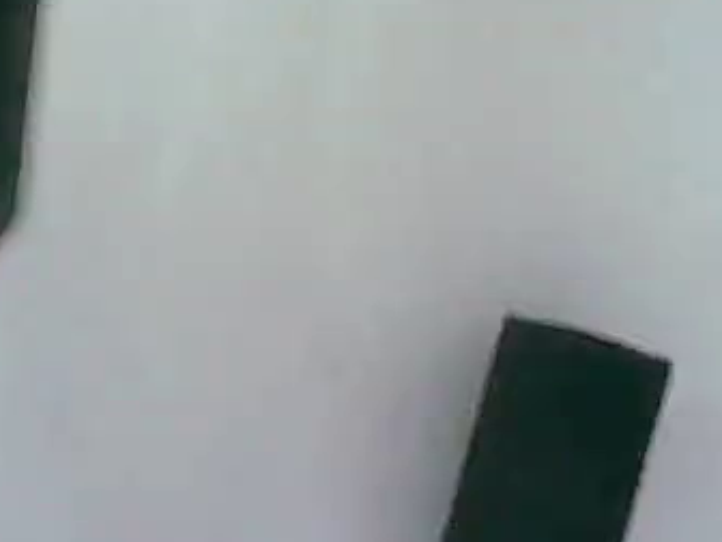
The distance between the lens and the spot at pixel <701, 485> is 230 mm.
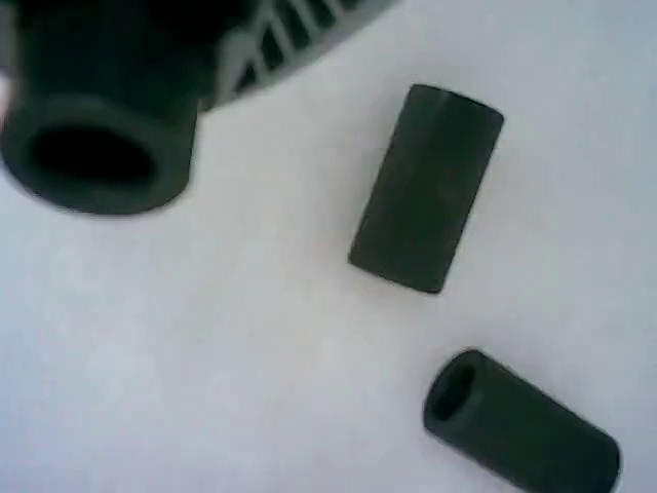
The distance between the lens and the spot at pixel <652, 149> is 197 mm.
